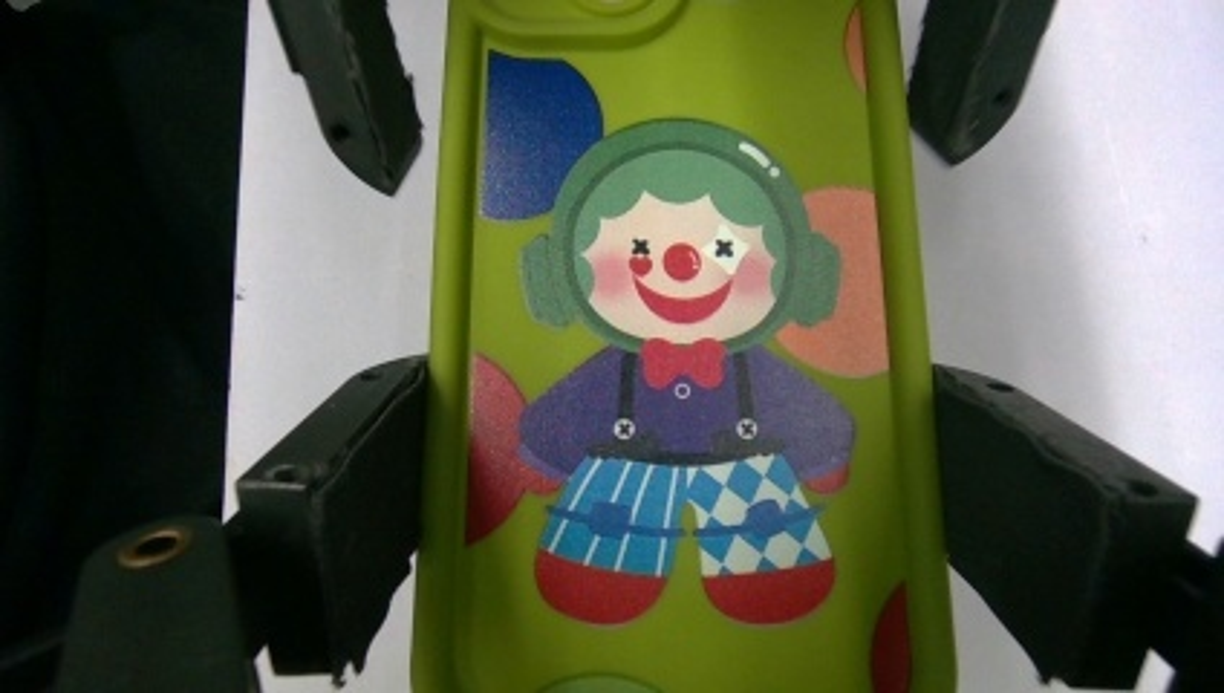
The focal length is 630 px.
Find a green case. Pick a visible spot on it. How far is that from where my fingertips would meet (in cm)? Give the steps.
Where the fingertips would meet: at (661, 383), depth ≈ 11.2 cm
Green case: at (682, 544), depth ≈ 8.0 cm
Forward = object depth − fingertip depth = 8.0 − 11.2 = -3.2 cm
Right of the fingertips ≈ 0.0 cm
Down from the fingertips ≈ 1.9 cm
Total distance = √(forward² + right² + down²) = √((-3.2)² + 0.0² + 1.9²) = 3.7 cm
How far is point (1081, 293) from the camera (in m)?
0.17
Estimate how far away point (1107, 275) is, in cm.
17.5
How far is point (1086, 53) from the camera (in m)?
0.19
